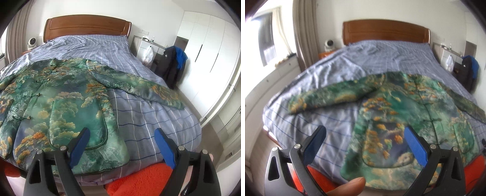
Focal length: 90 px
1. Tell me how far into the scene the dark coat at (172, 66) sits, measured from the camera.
1587 mm.
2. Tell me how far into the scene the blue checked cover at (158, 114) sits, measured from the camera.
323 mm.
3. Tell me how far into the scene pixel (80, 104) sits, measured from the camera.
232 mm.
